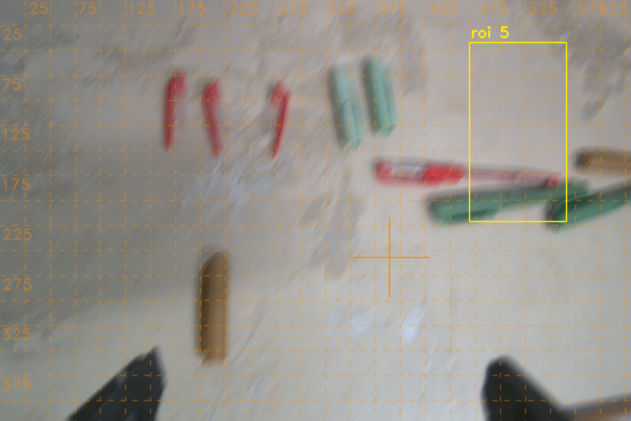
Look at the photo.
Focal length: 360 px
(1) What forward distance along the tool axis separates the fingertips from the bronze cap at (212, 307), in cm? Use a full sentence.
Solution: For the fingertips to be even with the bronze cap at (212, 307), the arm must advance 10.1cm.
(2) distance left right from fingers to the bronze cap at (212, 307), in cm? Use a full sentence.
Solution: In the left-right direction, the bronze cap at (212, 307) is displaced from the claw by 6.4cm left.
